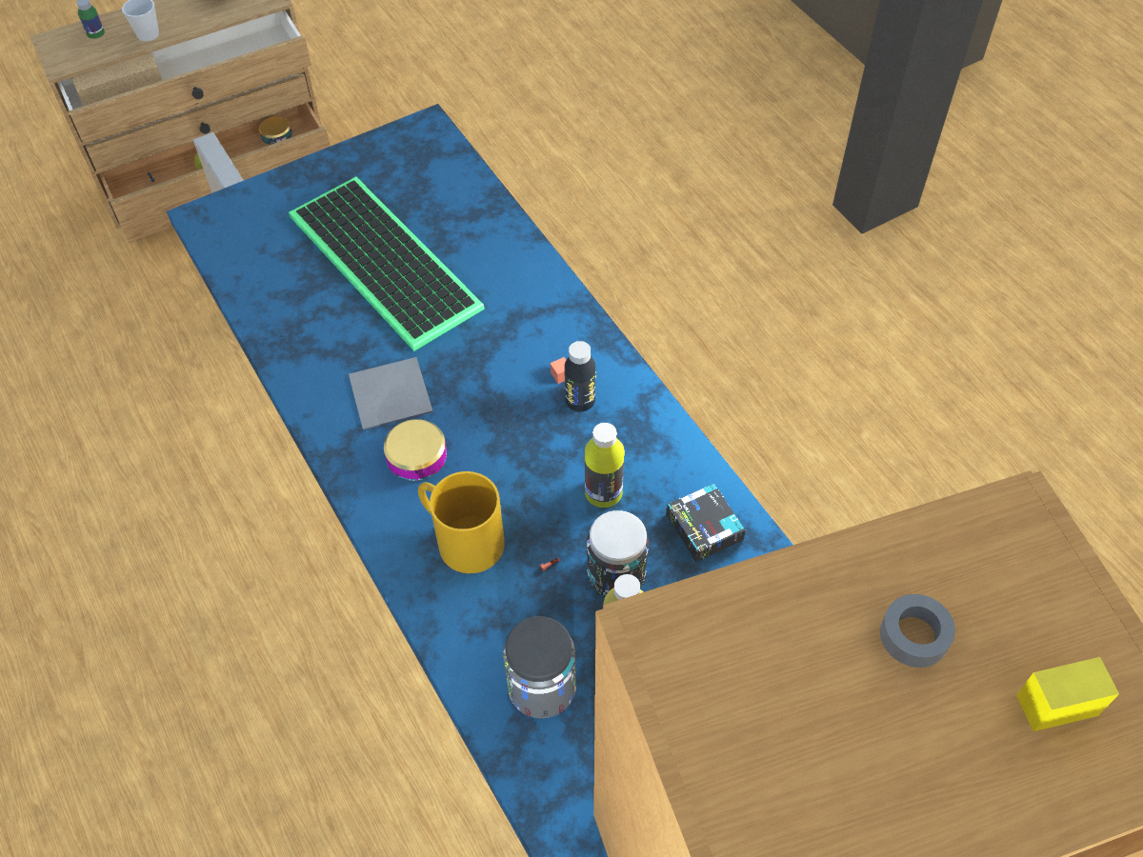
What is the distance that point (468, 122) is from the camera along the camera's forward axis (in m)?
3.464

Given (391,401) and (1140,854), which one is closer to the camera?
(1140,854)

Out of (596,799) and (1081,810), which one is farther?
(596,799)

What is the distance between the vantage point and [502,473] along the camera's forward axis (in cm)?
166.6

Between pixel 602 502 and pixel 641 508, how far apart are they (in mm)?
55

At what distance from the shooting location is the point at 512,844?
7.557 feet

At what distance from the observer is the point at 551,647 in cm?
138.4

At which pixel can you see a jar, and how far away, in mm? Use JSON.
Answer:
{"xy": [540, 667], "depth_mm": 1370}

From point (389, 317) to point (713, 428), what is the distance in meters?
1.216

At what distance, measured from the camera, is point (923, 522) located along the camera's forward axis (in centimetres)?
99.4

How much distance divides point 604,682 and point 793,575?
0.186m

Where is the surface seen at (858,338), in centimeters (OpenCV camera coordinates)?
(71.8, -22.5, 299.5)

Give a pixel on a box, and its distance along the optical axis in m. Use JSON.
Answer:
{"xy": [705, 522], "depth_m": 1.586}

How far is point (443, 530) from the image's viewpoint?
150.3cm

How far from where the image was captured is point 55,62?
2.870m

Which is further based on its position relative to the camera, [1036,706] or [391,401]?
[391,401]

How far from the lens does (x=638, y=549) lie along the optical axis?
1477 mm

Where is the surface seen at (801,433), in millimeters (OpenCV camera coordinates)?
(544, 12, 2834)

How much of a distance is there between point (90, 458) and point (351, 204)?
4.093ft
